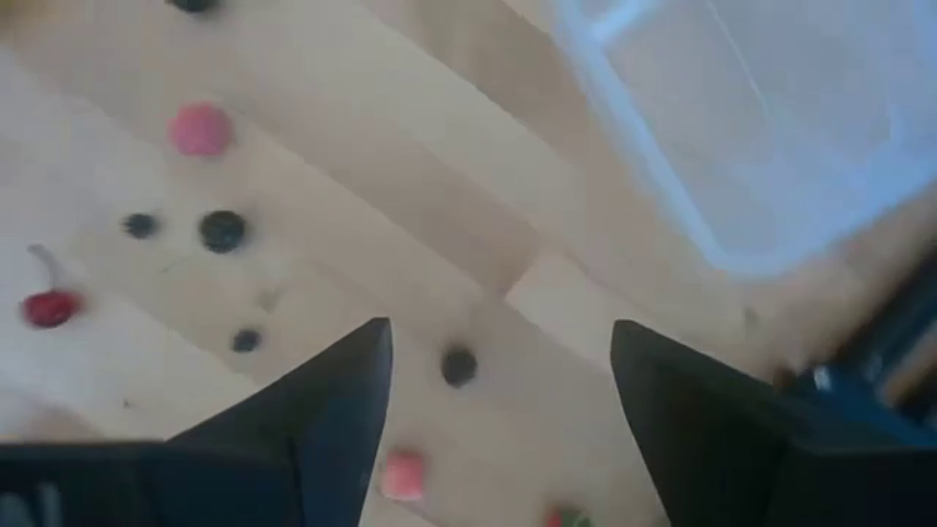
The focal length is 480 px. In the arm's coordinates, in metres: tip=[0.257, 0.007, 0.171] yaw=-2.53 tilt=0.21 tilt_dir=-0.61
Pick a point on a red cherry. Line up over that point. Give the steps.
Red cherry: at (50, 306)
Going straight down, the gripper lands at: (510, 247)
Offset right in the picture ≈ -0.279 m
Offset up in the picture ≈ -0.035 m
Picture right, in the arm's axes = (cos(yaw), sin(yaw)) = (cos(-2.53), sin(-2.53)) = (-0.819, -0.574)
Picture up, in the arm's axes = (-sin(yaw), cos(yaw)) = (0.574, -0.819)
Move = offset right × picture right + offset up × picture up = -0.279 × (-0.819, -0.574) + (-0.035) × (0.574, -0.819) = (0.208, 0.189) m
New position = tip + move = (0.257, 0.007) + (0.208, 0.189) = (0.465, 0.196) m
Distance to move = √(0.208² + 0.189²) = 0.281 m
Lined up before moving (within 0.02 m)? 0.281 ≥ 0.02, so no
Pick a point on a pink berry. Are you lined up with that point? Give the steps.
Pink berry: at (199, 126)
Going straight down, the gripper lands at: (510, 247)
Offset right in the picture ≈ -0.178 m
Offset up in the picture ≈ 0.071 m
Picture right, in the arm's axes = (cos(yaw), sin(yaw)) = (cos(-2.53), sin(-2.53)) = (-0.819, -0.574)
Picture up, in the arm's axes = (-sin(yaw), cos(yaw)) = (0.574, -0.819)
Move = offset right × picture right + offset up × picture up = -0.178 × (-0.819, -0.574) + 0.071 × (0.574, -0.819) = (0.187, 0.044) m
New position = tip + move = (0.257, 0.007) + (0.187, 0.044) = (0.444, 0.051) m
Distance to move = √(0.187² + 0.044²) = 0.192 m
Lined up (within 0.02 m)? 0.192 ≥ 0.02, so no
